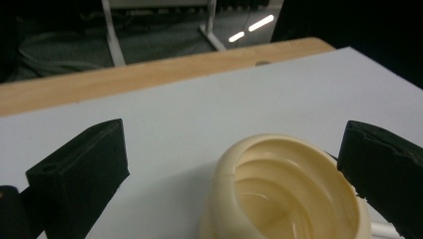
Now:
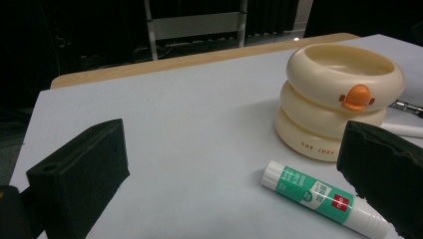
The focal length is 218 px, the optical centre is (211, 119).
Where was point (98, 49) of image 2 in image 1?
[37, 12]
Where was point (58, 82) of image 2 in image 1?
out of view
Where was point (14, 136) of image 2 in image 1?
out of view
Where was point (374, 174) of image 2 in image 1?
on the gripper
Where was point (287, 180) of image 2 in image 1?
out of view
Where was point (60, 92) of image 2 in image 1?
out of view
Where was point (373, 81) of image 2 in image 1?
out of view
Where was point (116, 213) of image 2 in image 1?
out of view
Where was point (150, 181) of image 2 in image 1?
out of view
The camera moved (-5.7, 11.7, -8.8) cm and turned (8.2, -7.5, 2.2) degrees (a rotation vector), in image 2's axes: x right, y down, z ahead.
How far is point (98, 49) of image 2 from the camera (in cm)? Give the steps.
Match in image 1: (37, 12)
Lens distortion: small
Corrected for the turn = (37, 12) rotated by (-8.2, 7.5, -2.2) degrees = (84, 61)
Disparity in x = 84 − 98 = -14 px
Pixels from centre = 84 − 211 = -127 px
Depth = (focal length × move right − pixels from centre × move ahead) ÷ disparity = (218 × (-5.7) − (-127) × (-8.8)) ÷ (-14) = (-1242.6 − 1117.6) ÷ (-14) = -2360.2 ÷ (-14) = 168.6 cm
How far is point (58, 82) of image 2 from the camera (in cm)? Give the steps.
Match in image 1: out of view, so can't triangulate
Estimated depth ≈ 40.0 cm
